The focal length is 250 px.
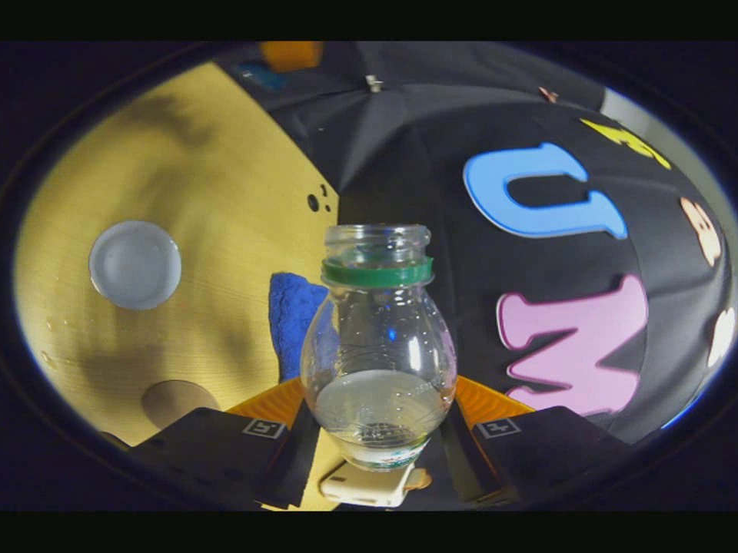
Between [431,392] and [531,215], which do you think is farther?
[531,215]

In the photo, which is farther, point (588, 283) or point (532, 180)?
point (532, 180)

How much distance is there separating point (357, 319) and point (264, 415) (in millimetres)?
63

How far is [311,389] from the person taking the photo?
89 mm

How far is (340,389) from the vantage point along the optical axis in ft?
0.272

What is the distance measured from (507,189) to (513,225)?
0.117 m

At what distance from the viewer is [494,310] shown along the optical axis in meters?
0.436

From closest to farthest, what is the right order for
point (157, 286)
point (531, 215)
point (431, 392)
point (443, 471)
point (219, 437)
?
point (219, 437) → point (431, 392) → point (157, 286) → point (443, 471) → point (531, 215)

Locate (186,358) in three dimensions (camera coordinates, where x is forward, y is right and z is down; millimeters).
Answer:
(182, -176, 83)

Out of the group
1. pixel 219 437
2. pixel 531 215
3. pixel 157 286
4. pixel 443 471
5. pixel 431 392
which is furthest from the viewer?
pixel 531 215

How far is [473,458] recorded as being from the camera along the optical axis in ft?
0.188

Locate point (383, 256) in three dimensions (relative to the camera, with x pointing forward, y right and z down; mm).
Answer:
(78, 4, -7)

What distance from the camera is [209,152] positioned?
23.7cm

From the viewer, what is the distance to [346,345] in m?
0.084

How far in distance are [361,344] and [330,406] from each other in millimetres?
33

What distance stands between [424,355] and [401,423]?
33mm

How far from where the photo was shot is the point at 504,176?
1.709 feet

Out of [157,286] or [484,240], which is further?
[484,240]

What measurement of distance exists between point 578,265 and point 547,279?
0.275 feet

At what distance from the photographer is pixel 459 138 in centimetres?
59.6

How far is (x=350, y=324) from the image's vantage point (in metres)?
0.084

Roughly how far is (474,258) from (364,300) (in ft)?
1.542

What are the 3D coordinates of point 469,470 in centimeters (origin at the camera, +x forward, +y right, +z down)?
(5.5, 3.4, 7.3)
